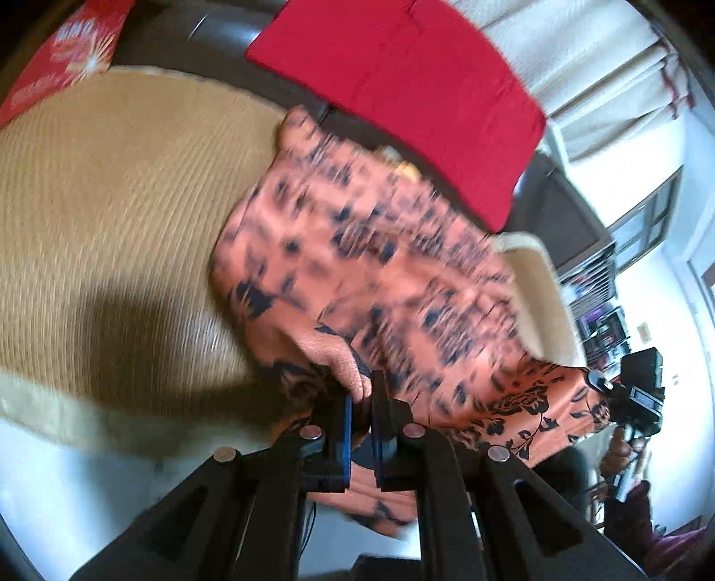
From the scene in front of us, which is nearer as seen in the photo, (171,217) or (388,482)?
(388,482)

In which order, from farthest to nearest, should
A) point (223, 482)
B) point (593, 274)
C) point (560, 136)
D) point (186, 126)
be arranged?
point (593, 274), point (560, 136), point (186, 126), point (223, 482)

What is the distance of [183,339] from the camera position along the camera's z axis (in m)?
0.127

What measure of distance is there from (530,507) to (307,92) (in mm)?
572

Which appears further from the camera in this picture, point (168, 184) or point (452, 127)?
point (452, 127)

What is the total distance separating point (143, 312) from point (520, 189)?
1154 millimetres

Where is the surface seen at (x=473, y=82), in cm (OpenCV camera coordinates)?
(29.2, -56.5, 48.1)

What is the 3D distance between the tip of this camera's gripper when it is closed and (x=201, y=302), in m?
0.099

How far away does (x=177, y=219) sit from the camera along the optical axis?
0.505 ft

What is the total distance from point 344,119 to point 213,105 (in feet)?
0.906

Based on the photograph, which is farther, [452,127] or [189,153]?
[452,127]

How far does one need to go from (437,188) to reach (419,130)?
15.1cm

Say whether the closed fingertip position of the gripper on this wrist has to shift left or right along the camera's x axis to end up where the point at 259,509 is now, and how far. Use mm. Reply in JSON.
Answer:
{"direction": "left", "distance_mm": 21}

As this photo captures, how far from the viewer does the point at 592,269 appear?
926 millimetres

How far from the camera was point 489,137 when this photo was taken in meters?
0.586

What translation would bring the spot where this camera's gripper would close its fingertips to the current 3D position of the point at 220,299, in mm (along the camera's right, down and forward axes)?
(-83, -39, 23)

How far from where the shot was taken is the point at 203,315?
141 millimetres

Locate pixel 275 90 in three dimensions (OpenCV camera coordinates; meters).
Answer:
(-0.146, -0.381, 0.362)

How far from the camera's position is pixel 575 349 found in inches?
26.46

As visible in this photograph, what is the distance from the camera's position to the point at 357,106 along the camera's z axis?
17.08 inches

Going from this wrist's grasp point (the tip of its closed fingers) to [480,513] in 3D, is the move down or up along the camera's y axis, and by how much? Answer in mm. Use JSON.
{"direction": "down", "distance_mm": 18}

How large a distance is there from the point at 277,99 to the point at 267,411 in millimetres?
498

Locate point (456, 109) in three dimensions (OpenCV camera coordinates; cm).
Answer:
(23.5, -47.0, 50.7)

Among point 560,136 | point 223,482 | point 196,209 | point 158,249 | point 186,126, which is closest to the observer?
point 223,482

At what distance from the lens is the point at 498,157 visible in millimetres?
636

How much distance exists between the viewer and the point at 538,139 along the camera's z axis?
0.674 meters

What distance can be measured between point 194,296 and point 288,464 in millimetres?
122
